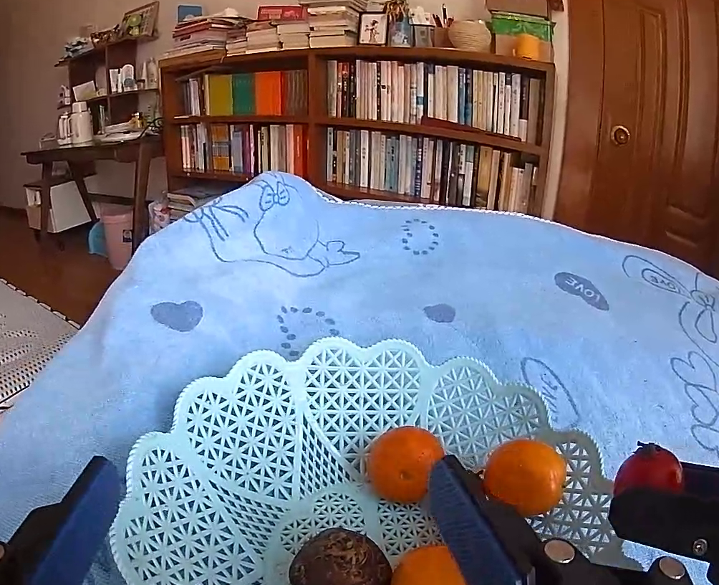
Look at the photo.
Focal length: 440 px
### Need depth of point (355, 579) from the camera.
Roughly 14.3 cm from the viewpoint.

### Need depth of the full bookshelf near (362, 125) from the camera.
Roughly 149.2 cm from the viewpoint.

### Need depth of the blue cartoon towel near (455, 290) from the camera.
Roughly 43.2 cm from the viewpoint.

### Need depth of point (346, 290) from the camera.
Roughly 40.4 cm from the viewpoint.

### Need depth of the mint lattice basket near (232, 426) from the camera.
Roughly 19.9 cm from the viewpoint.

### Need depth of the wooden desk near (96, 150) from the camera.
Roughly 183.3 cm from the viewpoint.

